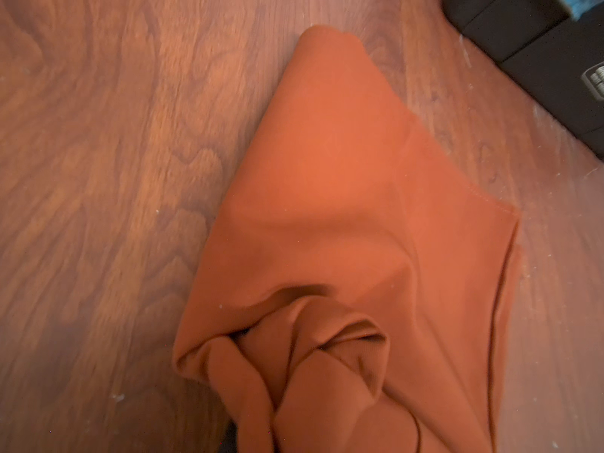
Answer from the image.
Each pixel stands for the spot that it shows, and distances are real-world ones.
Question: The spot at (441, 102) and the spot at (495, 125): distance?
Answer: 9.1 cm

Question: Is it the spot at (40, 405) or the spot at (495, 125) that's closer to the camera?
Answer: The spot at (40, 405)

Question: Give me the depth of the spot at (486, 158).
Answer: 27.5 cm

